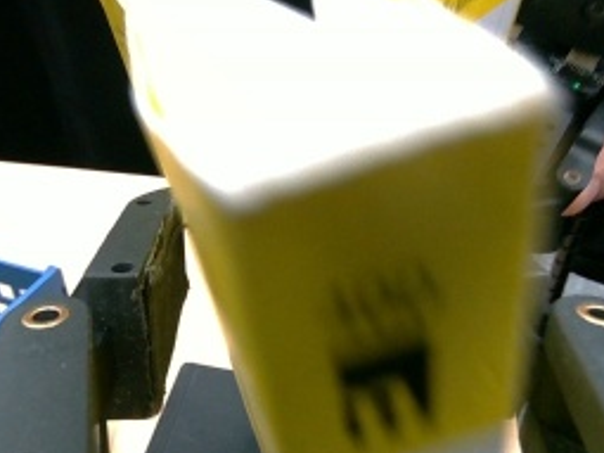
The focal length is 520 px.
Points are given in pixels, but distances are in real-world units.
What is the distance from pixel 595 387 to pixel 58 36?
1.358 meters

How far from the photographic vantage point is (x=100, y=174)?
546 millimetres

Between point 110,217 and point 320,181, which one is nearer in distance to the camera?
point 320,181

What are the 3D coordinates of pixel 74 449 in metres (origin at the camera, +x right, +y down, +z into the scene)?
(-0.022, 0.022, 0.048)

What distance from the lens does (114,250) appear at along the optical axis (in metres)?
0.082

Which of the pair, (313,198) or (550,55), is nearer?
(313,198)

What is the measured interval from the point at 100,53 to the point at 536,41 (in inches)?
46.01

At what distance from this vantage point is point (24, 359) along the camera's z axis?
0.199ft

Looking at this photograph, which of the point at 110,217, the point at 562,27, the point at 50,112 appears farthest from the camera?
the point at 50,112

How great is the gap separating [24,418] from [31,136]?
5.024ft

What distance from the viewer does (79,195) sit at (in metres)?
0.511

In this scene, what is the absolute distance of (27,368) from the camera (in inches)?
2.32

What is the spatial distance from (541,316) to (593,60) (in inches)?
5.97

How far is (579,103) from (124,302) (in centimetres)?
18.1

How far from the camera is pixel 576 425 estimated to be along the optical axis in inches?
2.69

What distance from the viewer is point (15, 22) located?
1.183 meters

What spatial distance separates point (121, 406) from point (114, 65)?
1.235 metres

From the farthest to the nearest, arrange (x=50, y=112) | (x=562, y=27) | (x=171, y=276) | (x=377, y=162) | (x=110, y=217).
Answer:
(x=50, y=112) > (x=110, y=217) > (x=562, y=27) > (x=171, y=276) > (x=377, y=162)

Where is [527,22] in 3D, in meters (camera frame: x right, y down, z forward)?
(0.080, -0.073, 0.193)

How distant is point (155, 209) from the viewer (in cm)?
9.6

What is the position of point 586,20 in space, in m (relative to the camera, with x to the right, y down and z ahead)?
(0.094, -0.069, 0.182)

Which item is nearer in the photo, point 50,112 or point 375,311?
point 375,311

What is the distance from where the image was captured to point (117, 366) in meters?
0.078
